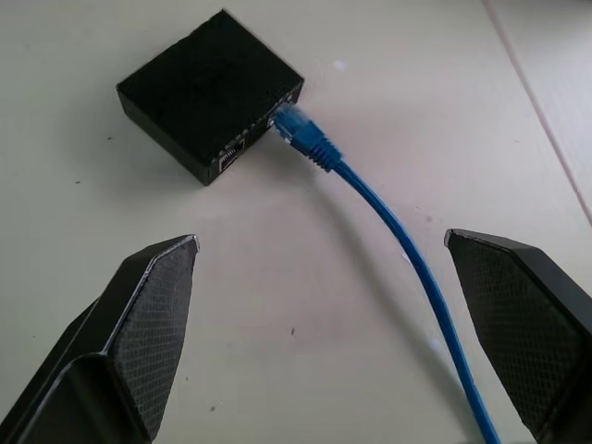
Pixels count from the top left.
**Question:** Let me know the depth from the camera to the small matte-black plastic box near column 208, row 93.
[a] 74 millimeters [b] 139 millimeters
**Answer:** b

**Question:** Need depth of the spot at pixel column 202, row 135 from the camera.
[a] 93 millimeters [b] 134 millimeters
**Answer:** b

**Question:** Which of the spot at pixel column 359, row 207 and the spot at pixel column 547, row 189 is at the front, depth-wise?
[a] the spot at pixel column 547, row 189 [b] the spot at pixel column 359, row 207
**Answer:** b

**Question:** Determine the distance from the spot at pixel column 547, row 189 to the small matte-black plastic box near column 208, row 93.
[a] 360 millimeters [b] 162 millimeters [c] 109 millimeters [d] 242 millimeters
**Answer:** b

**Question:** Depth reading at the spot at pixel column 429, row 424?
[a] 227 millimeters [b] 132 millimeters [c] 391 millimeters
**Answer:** b

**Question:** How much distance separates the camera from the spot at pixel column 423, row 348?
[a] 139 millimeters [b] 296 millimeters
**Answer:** a

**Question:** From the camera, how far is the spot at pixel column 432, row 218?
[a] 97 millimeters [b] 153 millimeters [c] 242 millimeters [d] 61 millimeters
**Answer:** b

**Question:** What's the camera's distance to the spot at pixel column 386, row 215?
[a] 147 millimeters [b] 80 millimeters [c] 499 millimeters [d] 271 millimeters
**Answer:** a

